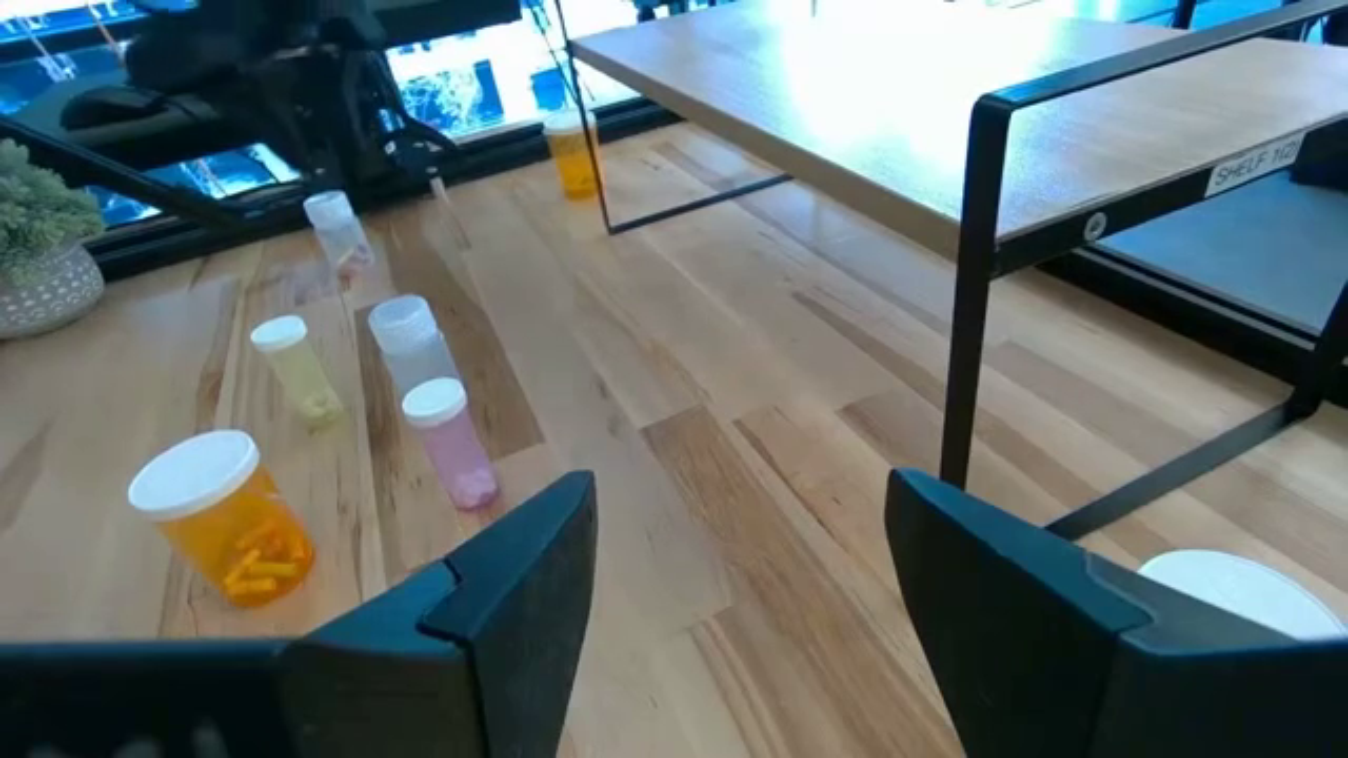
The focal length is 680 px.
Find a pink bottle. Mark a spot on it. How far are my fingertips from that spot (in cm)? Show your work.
Where the fingertips would meet: pixel (751, 499), depth ≈ 10.9 cm
Pink bottle: pixel (437, 413), depth ≈ 28.8 cm
Ahead = object depth - fingertip depth = 28.8 - 10.9 = 17.9 cm
Right of the fingertips ≈ -11.6 cm
Down from the fingertips ≈ -0.6 cm
Total distance = sqrt(ahead^2 + right^2 + down^2) = sqrt(17.9^2 + (-11.6)^2 + (-0.6)^2) = 21.3 cm
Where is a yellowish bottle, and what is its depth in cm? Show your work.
Pixel: (279, 335)
Edge pixels: (273, 321), (324, 422)
Size in pixels = sqrt((324 - 273)^2 + (422 - 321)^2) = 113 px
True size ≈ 6.4 cm
Distance from the camera = focal length * true size / size in pixels = 680 * 6.4 / 113 = 38.5 cm
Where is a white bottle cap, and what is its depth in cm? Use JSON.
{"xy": [194, 474], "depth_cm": 26.5}
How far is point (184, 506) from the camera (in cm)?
25.3
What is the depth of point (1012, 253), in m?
0.17
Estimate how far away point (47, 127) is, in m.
0.58
